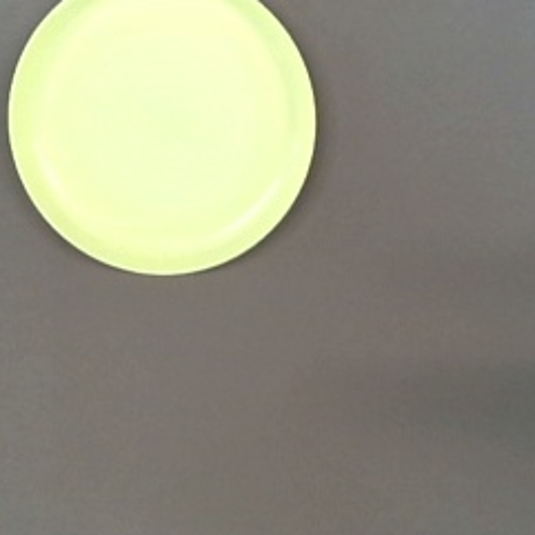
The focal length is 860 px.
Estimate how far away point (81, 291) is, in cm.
55.4
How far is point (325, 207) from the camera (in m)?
0.539
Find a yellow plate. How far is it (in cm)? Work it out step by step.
Location: (163, 125)
Opposite edges: (9, 119), (314, 119)
Apparent size = 314 - 9 = 305 px
Real size: about 18.3 cm
Distance = focal length * real size / apparent size = 860 * 18.3 / 305 = 51.6 cm
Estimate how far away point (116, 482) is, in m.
0.583
